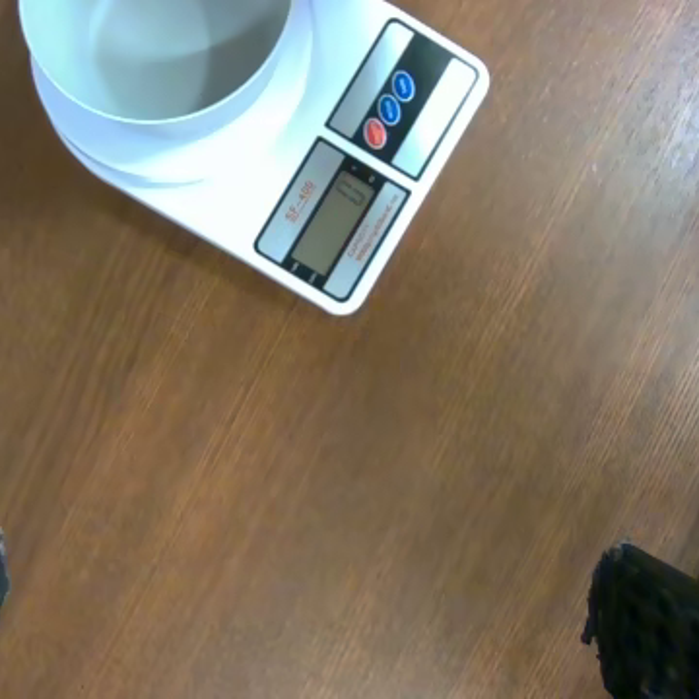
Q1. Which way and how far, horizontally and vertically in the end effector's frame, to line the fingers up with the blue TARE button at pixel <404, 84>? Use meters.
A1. right by 0.050 m / up by 0.052 m

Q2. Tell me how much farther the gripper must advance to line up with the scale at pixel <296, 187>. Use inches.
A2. ~10.0 in

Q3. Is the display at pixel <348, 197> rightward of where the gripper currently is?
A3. yes

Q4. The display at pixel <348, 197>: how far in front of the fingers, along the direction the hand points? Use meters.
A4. ~0.254 m

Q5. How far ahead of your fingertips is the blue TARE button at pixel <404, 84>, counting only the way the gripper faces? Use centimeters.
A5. ~28.2 cm

